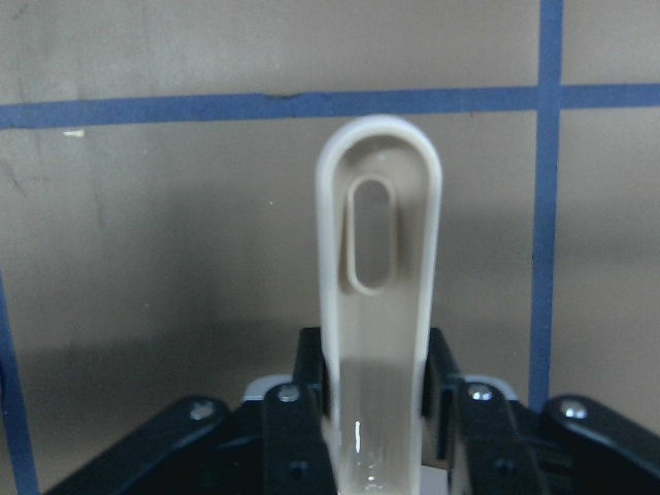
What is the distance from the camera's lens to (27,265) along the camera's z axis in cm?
19.9

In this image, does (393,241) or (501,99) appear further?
(501,99)

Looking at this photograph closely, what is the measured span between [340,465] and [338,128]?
0.129 metres

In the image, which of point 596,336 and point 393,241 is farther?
point 596,336

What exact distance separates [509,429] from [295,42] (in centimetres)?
16.2

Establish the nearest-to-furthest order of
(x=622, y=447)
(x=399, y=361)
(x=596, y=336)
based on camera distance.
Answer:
(x=622, y=447), (x=399, y=361), (x=596, y=336)

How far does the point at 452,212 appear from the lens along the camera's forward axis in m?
0.206

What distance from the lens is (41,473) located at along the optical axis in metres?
0.212

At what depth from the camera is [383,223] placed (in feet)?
0.657

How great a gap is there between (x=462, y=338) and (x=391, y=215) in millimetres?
88

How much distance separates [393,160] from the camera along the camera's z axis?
0.139m

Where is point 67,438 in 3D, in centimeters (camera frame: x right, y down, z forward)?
(-11.8, 8.5, 21.0)

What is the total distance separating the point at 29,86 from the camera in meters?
0.190

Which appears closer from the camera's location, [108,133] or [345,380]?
[345,380]

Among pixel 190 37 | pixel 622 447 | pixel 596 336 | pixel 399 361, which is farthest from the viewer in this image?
pixel 596 336

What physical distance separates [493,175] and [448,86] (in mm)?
42

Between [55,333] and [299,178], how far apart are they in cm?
12.4

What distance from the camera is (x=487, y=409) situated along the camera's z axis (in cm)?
10.1

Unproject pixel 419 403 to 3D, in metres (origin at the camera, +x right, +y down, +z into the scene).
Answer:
(0.025, 0.047, 0.143)

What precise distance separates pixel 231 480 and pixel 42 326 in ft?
0.467

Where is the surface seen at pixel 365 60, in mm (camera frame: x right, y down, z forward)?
(13, -76, 195)

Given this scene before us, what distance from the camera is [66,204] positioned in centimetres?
19.7

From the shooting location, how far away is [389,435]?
15.9 centimetres
